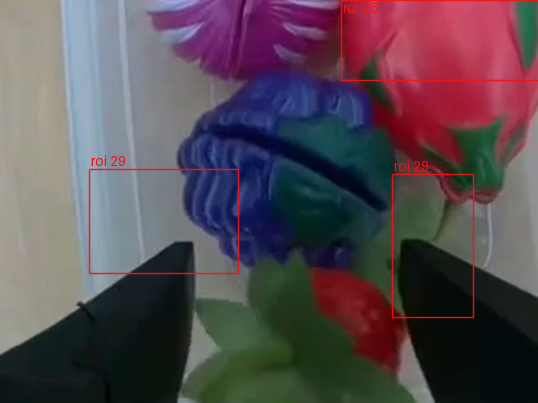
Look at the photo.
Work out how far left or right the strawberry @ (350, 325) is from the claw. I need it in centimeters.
0.9 cm to the right.

